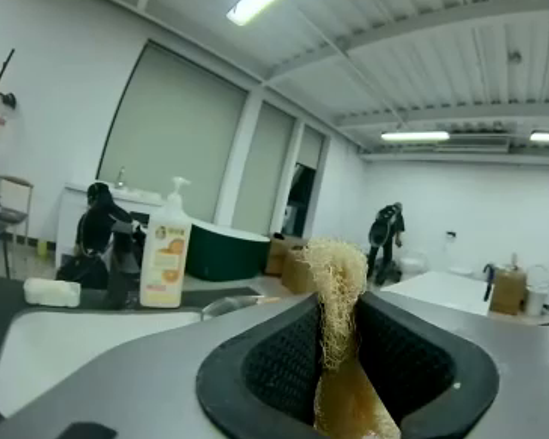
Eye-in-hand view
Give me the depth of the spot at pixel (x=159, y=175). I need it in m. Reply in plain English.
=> 2.86 metres or so.
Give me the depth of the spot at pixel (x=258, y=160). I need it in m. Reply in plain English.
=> 3.68 metres or so.
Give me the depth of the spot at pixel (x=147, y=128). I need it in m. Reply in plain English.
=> 2.65 metres or so.
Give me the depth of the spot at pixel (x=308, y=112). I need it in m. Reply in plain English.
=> 3.88 metres or so.
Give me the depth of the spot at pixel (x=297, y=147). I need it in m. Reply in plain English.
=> 3.90 metres or so.
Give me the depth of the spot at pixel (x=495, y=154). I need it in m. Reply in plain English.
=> 2.66 metres or so.
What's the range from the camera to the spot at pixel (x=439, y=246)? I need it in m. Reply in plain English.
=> I'd say 3.68 metres.
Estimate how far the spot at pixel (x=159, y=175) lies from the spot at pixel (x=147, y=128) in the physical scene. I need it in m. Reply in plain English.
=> approx 0.59 metres
